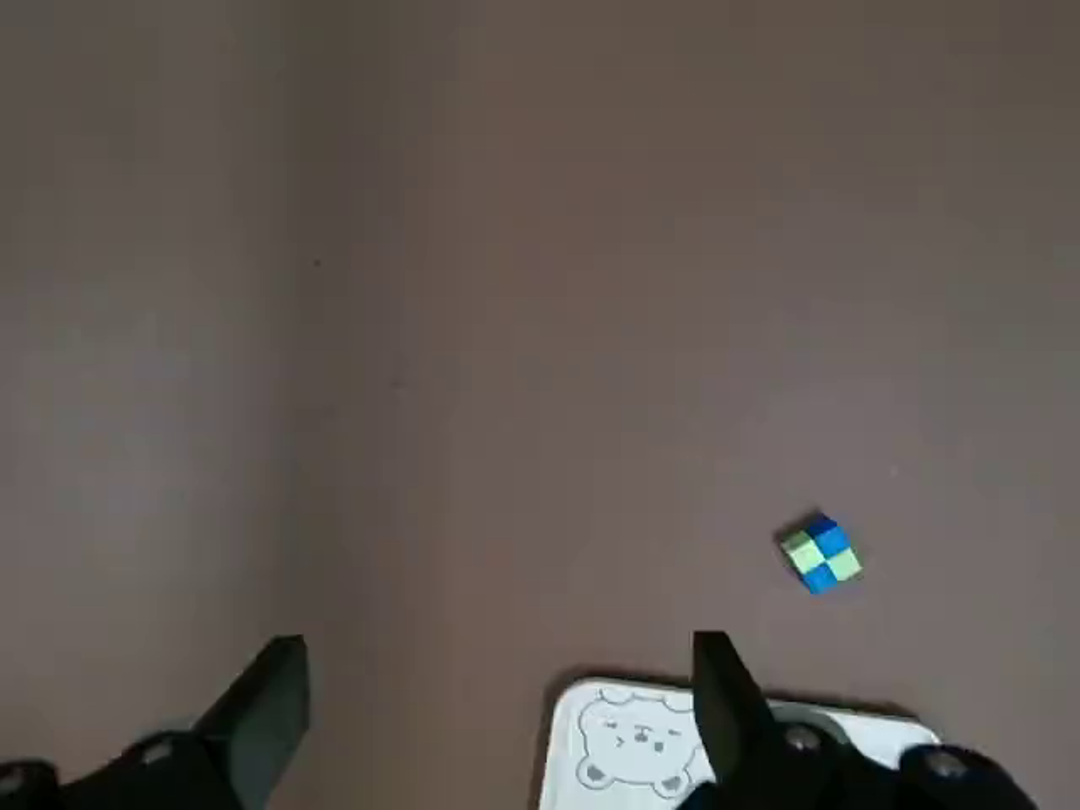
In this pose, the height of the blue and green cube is 0.02 m.
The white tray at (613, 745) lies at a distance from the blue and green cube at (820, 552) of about 0.22 m.
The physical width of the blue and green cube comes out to 0.04 m.
